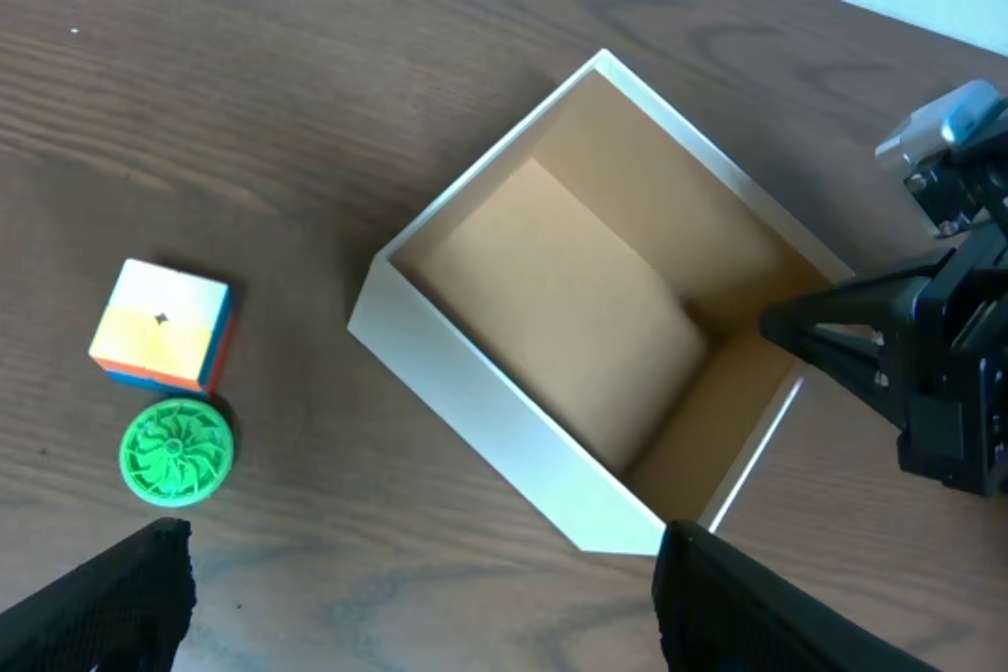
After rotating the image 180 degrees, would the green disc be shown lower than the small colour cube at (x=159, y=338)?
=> no
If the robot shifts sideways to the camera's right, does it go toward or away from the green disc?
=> away from
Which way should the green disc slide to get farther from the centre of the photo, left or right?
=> left
